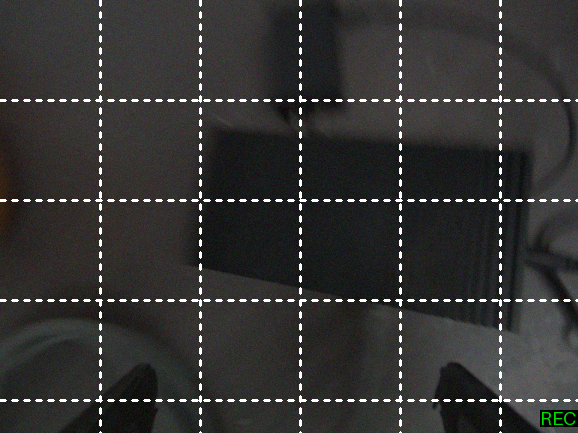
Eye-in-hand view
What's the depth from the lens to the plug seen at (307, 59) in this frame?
141mm.
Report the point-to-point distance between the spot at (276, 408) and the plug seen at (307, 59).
164mm.
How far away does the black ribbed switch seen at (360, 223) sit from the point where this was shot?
125mm.
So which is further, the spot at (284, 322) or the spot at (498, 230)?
The spot at (284, 322).
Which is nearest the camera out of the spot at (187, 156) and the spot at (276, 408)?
The spot at (276, 408).
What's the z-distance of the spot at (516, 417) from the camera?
69mm.
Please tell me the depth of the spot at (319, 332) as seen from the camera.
150mm.
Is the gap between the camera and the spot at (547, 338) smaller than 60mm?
No.
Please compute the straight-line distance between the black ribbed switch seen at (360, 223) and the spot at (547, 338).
93mm.
